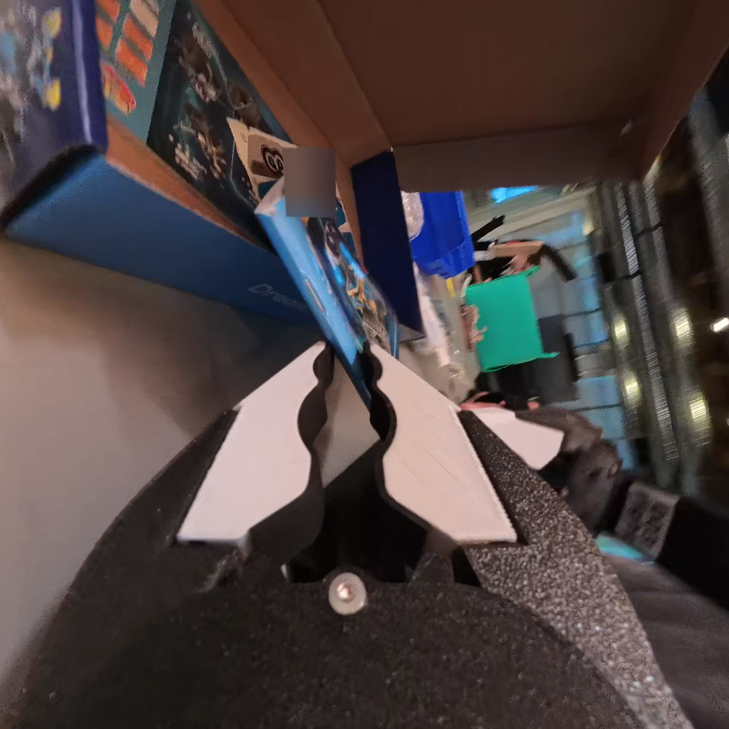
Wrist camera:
Comparing the brown cardboard box at [449, 62] with the thin blue pack at [319, 279], the object at greater depth is the brown cardboard box.
The point at [723, 5] appears at a camera distance of 186 millimetres.
The point at [717, 263] is at a depth of 3086 millimetres.
Of the point at [608, 77] and the point at [658, 306], the one sitting further away is the point at [658, 306].
